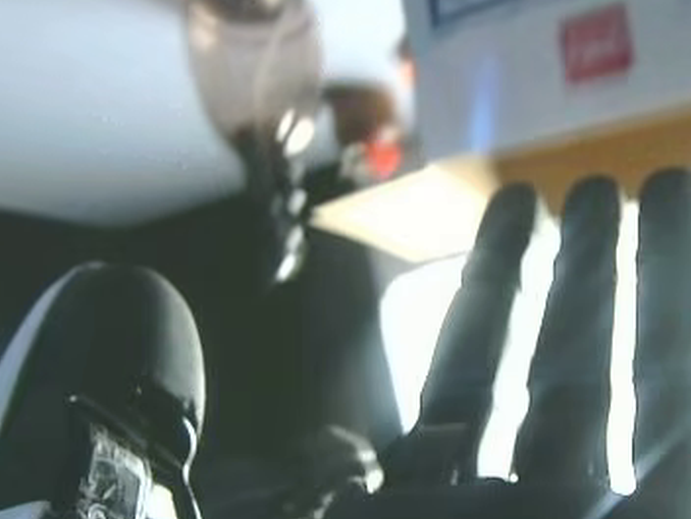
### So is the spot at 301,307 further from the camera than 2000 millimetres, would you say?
no

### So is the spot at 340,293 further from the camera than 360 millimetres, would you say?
yes

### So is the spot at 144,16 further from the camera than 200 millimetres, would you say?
yes

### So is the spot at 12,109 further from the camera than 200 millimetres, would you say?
yes

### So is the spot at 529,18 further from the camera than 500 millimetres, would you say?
no

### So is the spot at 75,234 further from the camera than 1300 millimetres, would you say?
no

